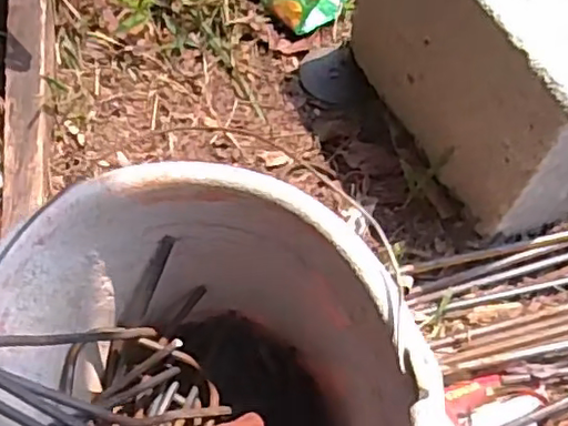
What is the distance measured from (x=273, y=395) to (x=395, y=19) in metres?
0.372

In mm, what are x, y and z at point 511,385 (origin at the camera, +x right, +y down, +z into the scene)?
(179, 137, 538)

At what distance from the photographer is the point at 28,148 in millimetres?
629

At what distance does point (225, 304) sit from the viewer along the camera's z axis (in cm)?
50.3

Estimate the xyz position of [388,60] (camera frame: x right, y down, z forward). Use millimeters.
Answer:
(103, -151, 686)

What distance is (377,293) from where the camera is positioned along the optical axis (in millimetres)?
353

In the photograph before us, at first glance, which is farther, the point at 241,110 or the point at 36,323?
the point at 241,110

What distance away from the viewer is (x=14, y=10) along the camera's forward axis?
0.655 meters

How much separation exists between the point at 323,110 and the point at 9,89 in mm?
316

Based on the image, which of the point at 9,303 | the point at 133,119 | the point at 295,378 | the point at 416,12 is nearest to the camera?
the point at 9,303

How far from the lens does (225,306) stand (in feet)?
1.651

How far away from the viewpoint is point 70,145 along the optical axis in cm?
66.2

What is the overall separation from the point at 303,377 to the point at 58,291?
0.199m

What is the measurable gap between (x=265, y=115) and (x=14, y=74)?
0.834ft

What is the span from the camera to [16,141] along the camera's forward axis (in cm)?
62.9

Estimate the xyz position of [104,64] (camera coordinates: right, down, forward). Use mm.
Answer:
(-194, -160, 723)

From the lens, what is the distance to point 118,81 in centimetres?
71.9

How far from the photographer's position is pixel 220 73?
74.1cm

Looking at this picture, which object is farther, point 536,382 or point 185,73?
point 185,73

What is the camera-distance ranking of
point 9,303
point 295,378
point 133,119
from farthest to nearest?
point 133,119, point 295,378, point 9,303

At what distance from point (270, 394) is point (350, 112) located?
1.082 feet

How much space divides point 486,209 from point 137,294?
0.321 m

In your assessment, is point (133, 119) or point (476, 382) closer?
point (476, 382)
